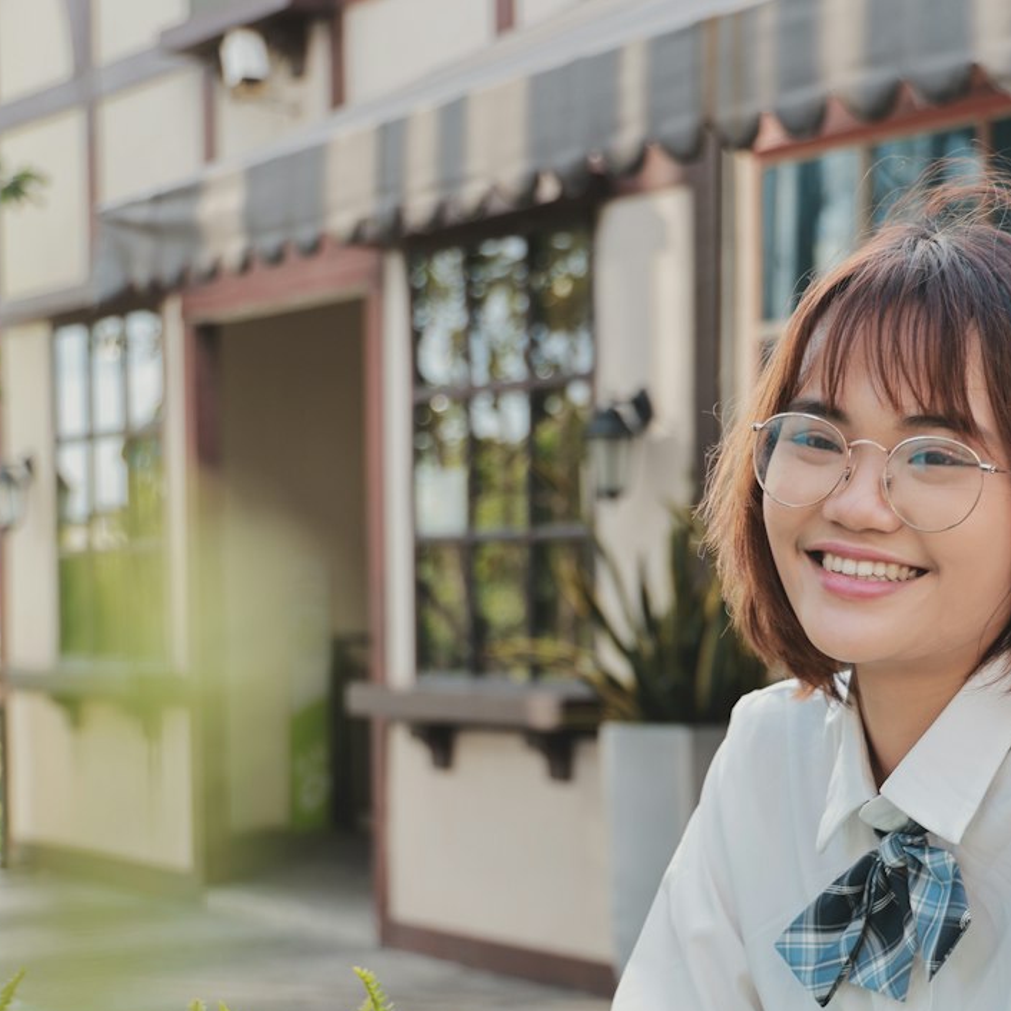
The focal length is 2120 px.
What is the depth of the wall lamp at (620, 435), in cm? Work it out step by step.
Opposite edges: (641, 387), (598, 500)
Physical size ~ 37.3 cm
Apparent size = sqrt((641 - 598)**2 + (500 - 387)**2) = 121 px
Distance from the camera = focal length * physical size / apparent size = 2120 * 37.3 / 121 = 653.5 cm
